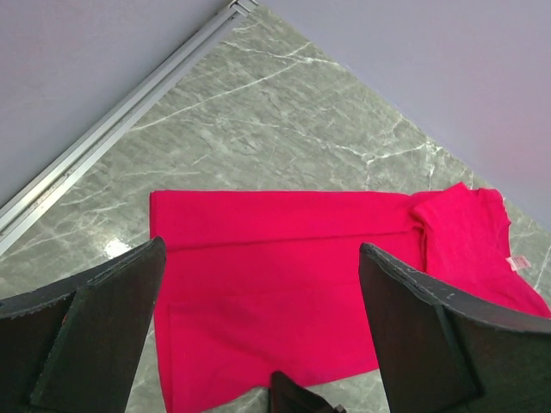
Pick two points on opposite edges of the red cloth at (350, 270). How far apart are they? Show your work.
Physical size ≈ 26.0 cm
Endpoints: (347, 193), (355, 373)
Apparent size = √((355 − 347)² + (373 − 193)²) = 180 px
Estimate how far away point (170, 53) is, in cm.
53.4
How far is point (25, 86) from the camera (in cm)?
30.7
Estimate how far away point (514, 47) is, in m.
0.487
